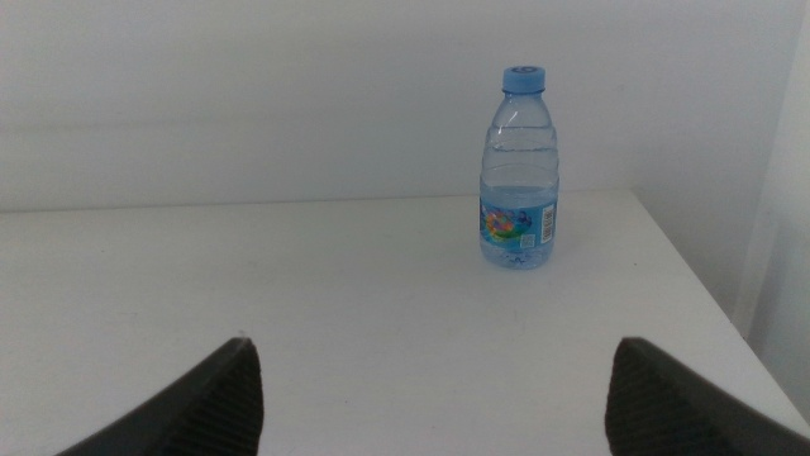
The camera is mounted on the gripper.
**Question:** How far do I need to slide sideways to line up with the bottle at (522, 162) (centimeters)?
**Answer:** Right: 8.6 cm

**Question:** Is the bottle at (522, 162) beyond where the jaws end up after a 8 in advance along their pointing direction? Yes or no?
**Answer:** Yes

